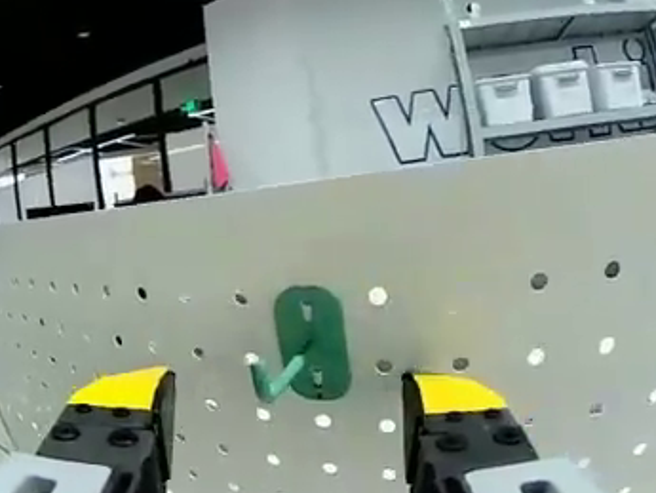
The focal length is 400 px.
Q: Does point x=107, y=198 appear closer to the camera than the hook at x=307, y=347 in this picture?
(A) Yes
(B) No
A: (B) No
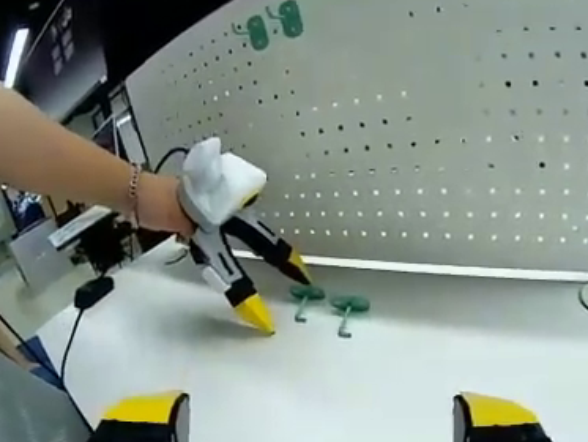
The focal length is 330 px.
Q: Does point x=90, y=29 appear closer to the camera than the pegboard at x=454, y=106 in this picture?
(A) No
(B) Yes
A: (A) No
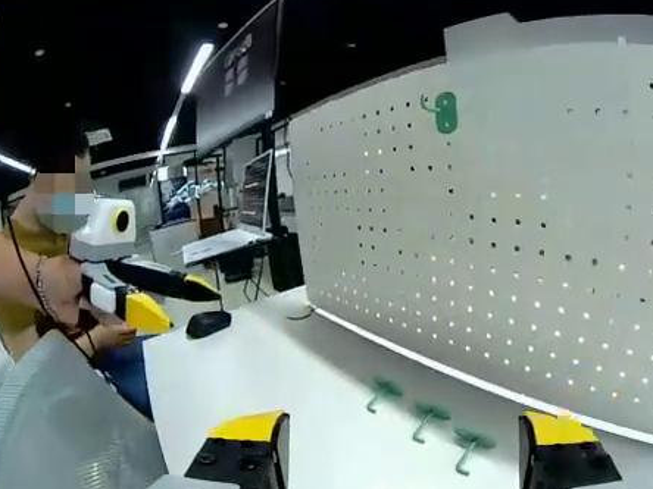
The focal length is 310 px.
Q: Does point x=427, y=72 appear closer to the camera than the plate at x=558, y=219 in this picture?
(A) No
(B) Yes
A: (A) No
